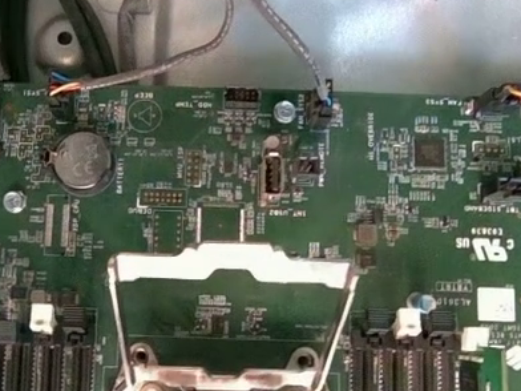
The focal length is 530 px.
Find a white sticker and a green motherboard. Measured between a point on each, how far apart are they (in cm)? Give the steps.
White sticker: at (497, 302), depth ~ 18.1 cm
Green motherboard: at (456, 210), depth ~ 18.4 cm
Gap in the image plane ~ 3.4 cm
Depth gap = 18.4 - 18.1 = 0.3 cm
Straight-line distance = sqrt(gap in the image plane**2 + depth gap**2) = sqrt(3.4**2 + 0.3**2) = 3.4 cm
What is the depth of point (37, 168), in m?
0.19
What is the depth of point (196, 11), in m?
0.21
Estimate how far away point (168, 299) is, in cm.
18.1
